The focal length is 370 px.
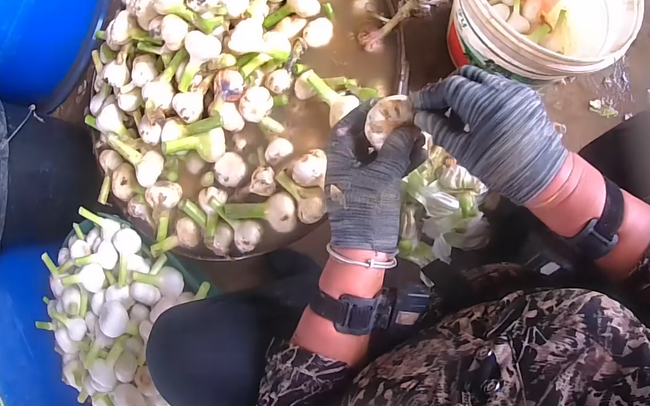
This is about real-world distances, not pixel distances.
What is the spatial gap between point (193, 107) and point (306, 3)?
23.6 centimetres

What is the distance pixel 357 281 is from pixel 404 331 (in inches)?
2.83

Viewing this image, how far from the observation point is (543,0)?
57.1 cm

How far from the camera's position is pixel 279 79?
1.761 ft

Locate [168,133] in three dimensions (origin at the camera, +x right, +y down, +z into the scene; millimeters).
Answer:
(-246, -99, 529)

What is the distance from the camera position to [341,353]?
0.31 m

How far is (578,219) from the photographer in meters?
0.24

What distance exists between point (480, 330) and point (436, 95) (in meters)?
0.19

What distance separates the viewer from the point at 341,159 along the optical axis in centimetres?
33.0

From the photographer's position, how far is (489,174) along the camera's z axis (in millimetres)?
260

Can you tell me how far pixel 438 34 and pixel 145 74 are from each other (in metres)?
0.56

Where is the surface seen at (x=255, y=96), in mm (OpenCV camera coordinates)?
(-105, -152, 522)

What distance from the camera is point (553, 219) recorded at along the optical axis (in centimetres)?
25.1

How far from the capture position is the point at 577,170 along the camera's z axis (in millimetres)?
244

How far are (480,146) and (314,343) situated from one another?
0.705 ft

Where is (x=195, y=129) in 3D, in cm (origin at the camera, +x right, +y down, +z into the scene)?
(-19.5, -10.2, 51.5)

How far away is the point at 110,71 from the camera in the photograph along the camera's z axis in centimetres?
51.8

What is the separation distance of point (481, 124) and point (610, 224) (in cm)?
13.8
